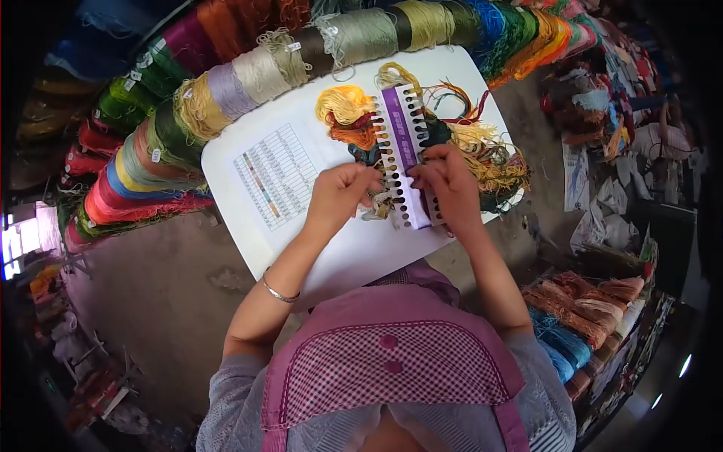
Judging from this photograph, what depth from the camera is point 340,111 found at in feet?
1.103

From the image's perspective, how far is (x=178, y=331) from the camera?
1.299 meters

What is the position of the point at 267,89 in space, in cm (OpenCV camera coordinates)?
(-14.7, -22.4, 31.2)

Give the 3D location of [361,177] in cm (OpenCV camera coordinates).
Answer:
(0.5, -7.1, 32.4)

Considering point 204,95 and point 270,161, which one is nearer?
point 204,95

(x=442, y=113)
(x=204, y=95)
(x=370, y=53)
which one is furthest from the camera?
(x=442, y=113)

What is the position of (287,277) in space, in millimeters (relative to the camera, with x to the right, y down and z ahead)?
(-95, 67, 301)

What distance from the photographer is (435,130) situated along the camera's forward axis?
349mm

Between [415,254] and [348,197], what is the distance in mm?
189

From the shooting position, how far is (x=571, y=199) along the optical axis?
126.6 centimetres

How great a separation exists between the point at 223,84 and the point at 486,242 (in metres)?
0.467

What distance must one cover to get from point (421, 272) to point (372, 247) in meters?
0.152

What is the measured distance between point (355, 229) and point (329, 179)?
0.123 m

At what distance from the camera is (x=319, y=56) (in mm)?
288

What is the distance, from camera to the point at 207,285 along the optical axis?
4.216ft

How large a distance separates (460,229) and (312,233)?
0.200 meters

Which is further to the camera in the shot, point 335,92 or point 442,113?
point 442,113

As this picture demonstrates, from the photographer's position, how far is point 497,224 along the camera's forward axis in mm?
1303

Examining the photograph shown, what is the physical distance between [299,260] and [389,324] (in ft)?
0.462

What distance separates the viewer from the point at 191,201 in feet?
1.823

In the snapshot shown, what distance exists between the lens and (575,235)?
1.297 m

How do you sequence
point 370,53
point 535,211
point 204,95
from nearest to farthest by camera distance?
1. point 204,95
2. point 370,53
3. point 535,211

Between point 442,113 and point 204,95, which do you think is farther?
point 442,113
